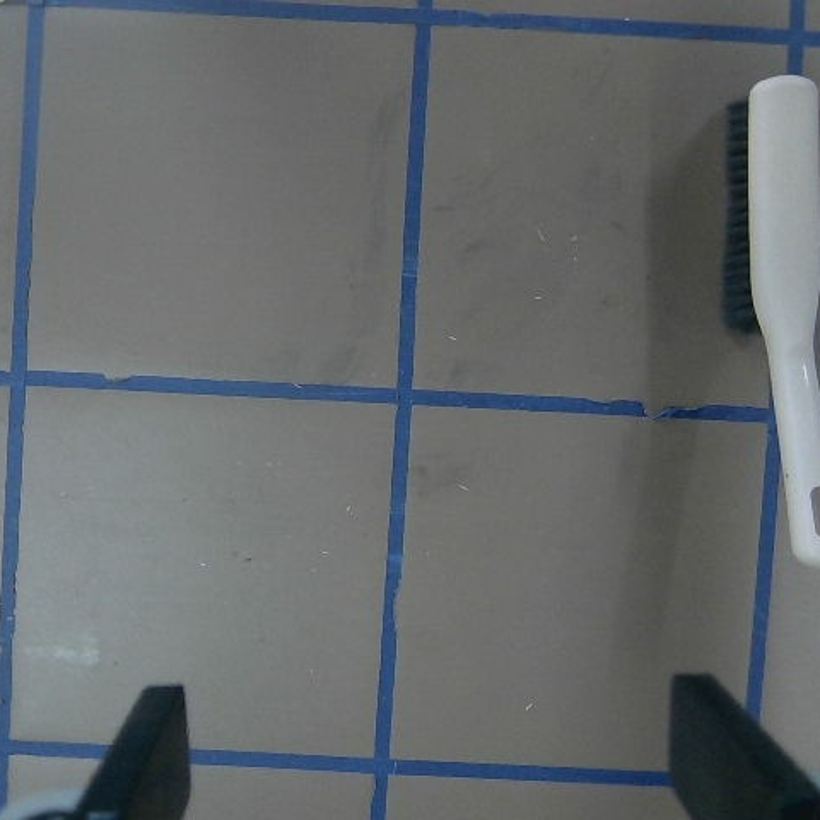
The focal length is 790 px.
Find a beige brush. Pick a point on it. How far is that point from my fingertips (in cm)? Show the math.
Where the fingertips would meet: pixel (422, 698), depth ≈ 16.0 cm
Beige brush: pixel (784, 257), depth ≈ 44.8 cm
Ahead = object depth - fingertip depth = 44.8 - 16.0 = 28.8 cm
Right of the fingertips ≈ 22.7 cm
Down from the fingertips ≈ -14.6 cm
Straight-line distance = √(ahead² + right² + down²) = √(28.8² + 22.7² + (-14.6)²) = 39.5 cm
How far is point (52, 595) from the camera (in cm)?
50.5
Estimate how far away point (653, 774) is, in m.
0.513
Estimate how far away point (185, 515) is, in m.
0.504
